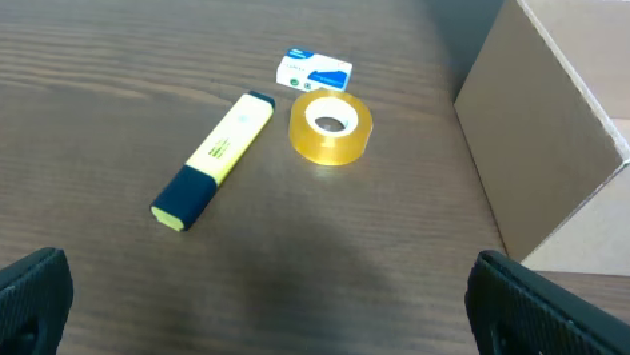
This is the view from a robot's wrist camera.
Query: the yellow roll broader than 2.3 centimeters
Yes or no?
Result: yes
